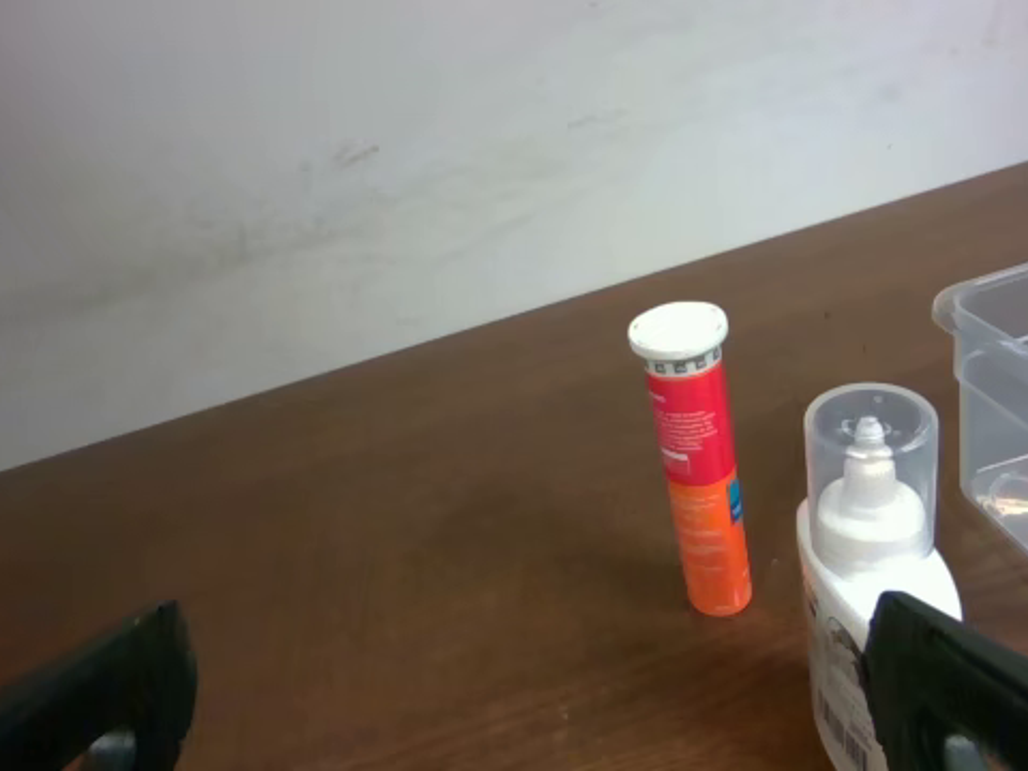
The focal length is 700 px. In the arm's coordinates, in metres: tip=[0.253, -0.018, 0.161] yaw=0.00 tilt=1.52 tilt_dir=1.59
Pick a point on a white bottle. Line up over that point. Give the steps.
White bottle: at (868, 555)
Going straight down, the gripper lands: below the image
Offset right in the image ≈ 0.072 m
Offset up in the image ≈ 0.070 m
Image right, in the arm's axes = (cos(yaw), sin(yaw)) = (cos(0.00), sin(0.00)) = (1.000, 0.000)
Image up, in the arm's axes = (-sin(yaw), cos(yaw)) = (0.000, 1.000)
Move = offset right * image right + offset up * image up = 0.072 * (1.000, 0.000) + 0.070 * (0.000, 1.000) = (0.072, 0.070) m
Target = tip + move = (0.253, -0.018) + (0.072, 0.070) = (0.325, 0.052) m
Distance to move = sqrt(0.072^2 + 0.070^2) = 0.100 m
Already lined up (within 0.02 m)? 0.100 >= 0.02, so no
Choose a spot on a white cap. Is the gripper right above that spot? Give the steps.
White cap: at (677, 330)
Going straight down, the gripper lands: below the image
Offset right in the image ≈ 0.041 m
Offset up in the image ≈ 0.153 m
Image right, in the arm's axes = (cos(yaw), sin(yaw)) = (cos(0.00), sin(0.00)) = (1.000, 0.000)
Image up, in the arm's axes = (-sin(yaw), cos(yaw)) = (0.000, 1.000)
Move = offset right * image right + offset up * image up = 0.041 * (1.000, 0.000) + 0.153 * (0.000, 1.000) = (0.041, 0.153) m
Target = tip + move = (0.253, -0.018) + (0.041, 0.153) = (0.294, 0.135) m
Distance to move = sqrt(0.041^2 + 0.153^2) = 0.158 m
Lined up (within 0.02 m)? 0.158 >= 0.02, so no
